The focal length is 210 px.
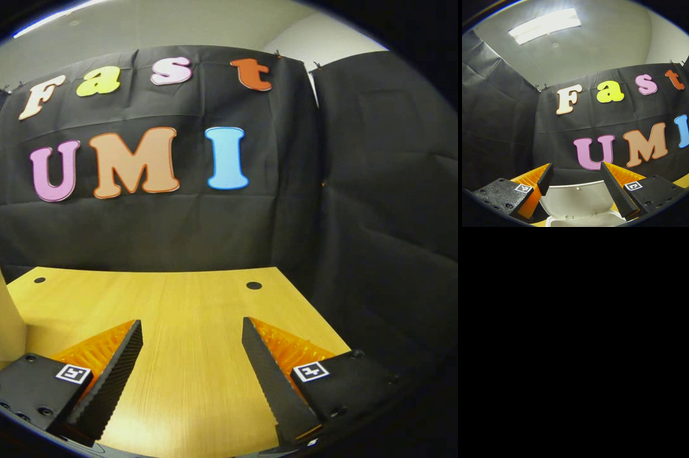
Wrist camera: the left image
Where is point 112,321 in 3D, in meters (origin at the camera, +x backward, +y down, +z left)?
(-0.410, 0.258, 0.277)

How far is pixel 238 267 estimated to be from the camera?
2.865 feet

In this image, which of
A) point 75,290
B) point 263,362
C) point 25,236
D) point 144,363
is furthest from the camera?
point 25,236

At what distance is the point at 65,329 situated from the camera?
32.9cm

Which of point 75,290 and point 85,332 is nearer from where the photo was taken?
point 85,332

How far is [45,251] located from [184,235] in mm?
680

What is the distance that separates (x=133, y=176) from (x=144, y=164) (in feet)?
0.240

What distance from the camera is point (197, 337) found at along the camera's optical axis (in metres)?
0.400

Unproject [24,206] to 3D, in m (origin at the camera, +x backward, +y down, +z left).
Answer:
(-0.609, -0.153, 0.909)

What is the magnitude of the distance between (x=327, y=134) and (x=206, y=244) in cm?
81.1

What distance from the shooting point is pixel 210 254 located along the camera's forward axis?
0.840 metres

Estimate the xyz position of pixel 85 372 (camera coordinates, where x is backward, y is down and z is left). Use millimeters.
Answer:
(-54, 72, 59)

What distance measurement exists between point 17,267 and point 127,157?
872mm

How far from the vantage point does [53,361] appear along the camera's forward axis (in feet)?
0.169

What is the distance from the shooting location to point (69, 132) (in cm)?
63.6

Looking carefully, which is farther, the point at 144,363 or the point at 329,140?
the point at 329,140

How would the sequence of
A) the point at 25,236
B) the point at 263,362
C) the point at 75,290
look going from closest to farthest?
1. the point at 263,362
2. the point at 75,290
3. the point at 25,236

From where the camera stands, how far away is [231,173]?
80.7 cm

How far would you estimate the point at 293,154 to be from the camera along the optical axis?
33.40 inches

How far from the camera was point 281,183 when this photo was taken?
85.3cm

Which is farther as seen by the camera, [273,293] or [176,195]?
[176,195]

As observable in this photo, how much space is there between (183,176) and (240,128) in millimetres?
343

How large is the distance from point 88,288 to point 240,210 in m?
0.653
